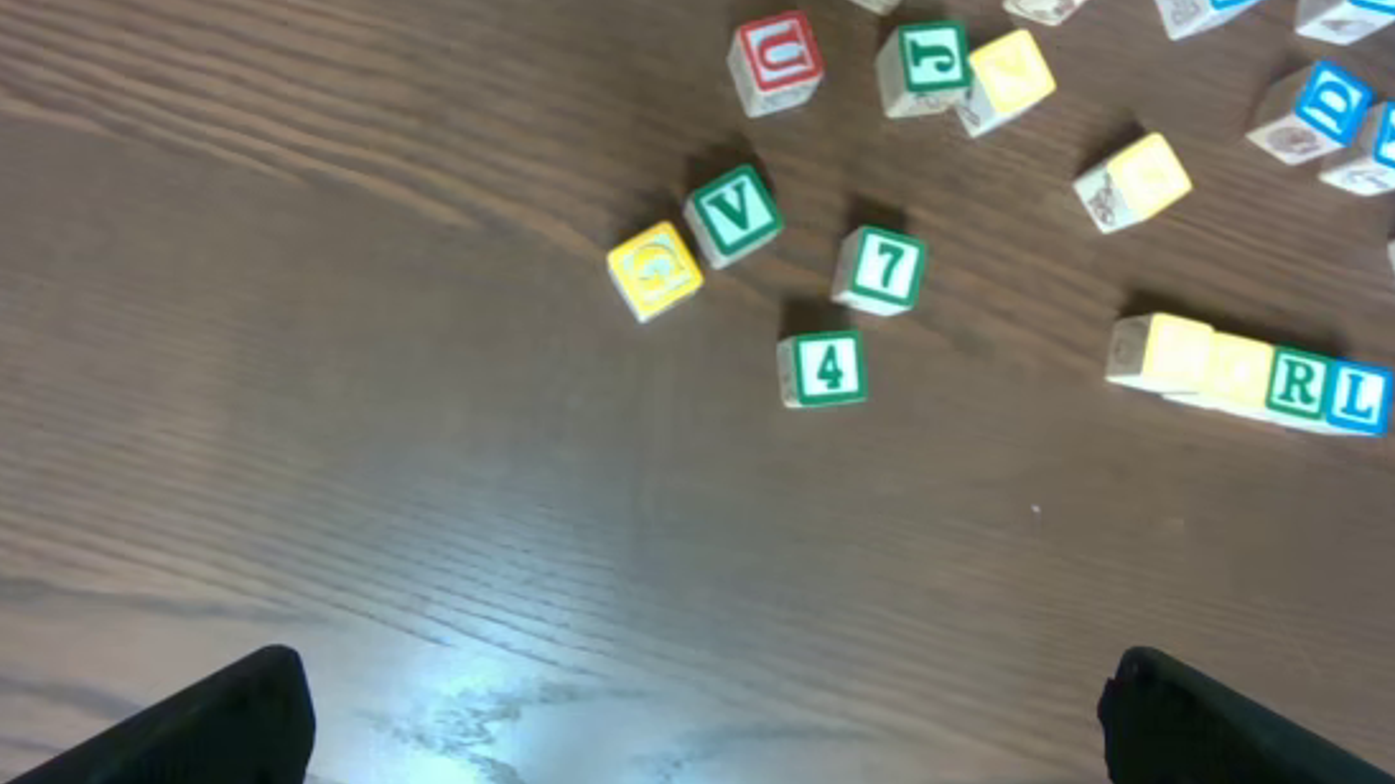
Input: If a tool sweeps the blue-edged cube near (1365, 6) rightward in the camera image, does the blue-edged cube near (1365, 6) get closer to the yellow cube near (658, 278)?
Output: no
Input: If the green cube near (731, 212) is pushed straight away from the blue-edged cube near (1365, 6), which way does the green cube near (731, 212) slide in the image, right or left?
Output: left
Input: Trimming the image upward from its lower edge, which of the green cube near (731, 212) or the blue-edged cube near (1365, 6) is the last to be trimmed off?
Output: the blue-edged cube
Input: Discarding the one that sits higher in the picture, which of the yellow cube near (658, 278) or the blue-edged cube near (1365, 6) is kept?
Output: the yellow cube
